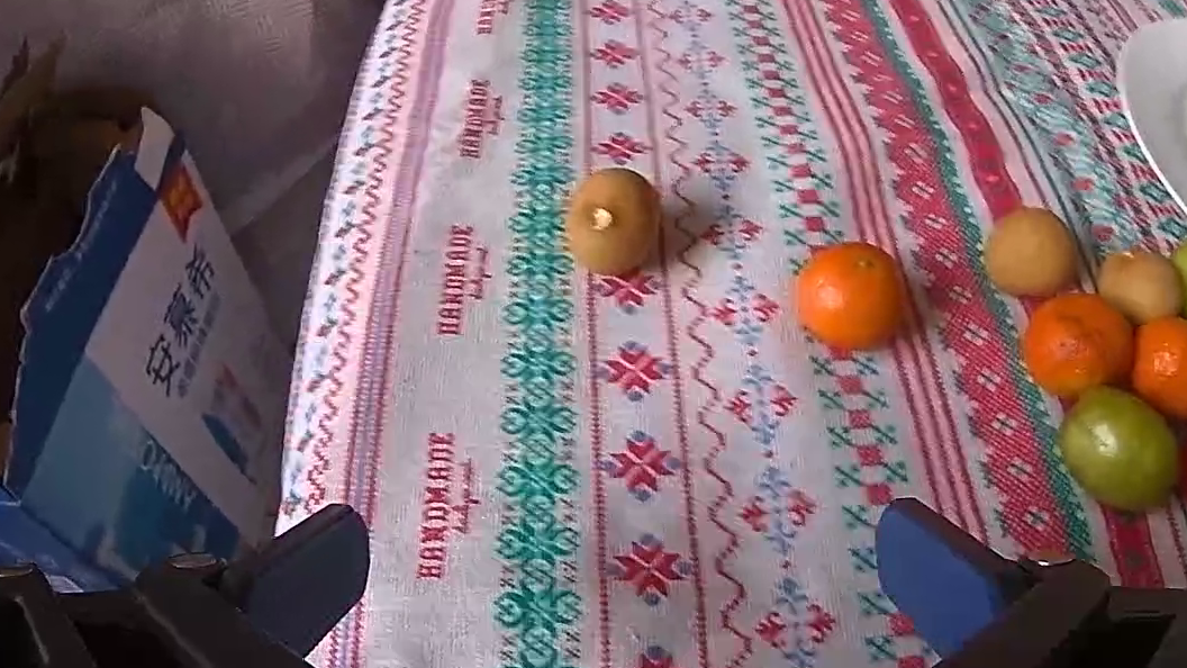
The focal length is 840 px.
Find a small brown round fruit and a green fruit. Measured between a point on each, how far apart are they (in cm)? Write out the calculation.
Small brown round fruit: at (610, 220), depth ≈ 22.8 cm
Green fruit: at (1116, 444), depth ≈ 18.4 cm
Offset across the image ≈ 14.0 cm
Depth offset = 22.8 - 18.4 = 4.4 cm
Distance = sqrt(offset across the image^2 + depth offset^2) = sqrt(14.0^2 + 4.4^2) = 14.7 cm
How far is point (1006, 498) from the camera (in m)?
0.20
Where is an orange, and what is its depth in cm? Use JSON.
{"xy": [1078, 342], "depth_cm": 20.1}
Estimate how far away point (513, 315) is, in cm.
23.3
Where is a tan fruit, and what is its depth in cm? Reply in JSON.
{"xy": [1029, 256], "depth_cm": 22.5}
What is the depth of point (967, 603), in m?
0.11
